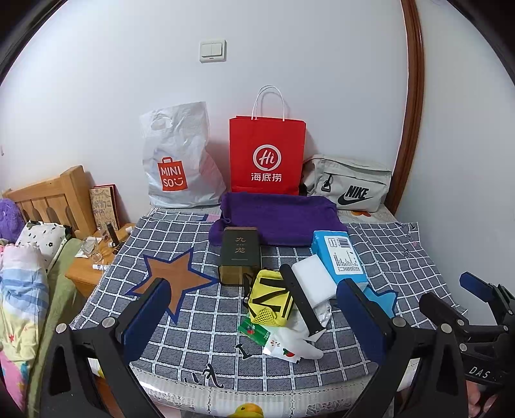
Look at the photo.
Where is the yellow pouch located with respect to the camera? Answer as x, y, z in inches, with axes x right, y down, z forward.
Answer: (1.1, 5.2, 12.3)
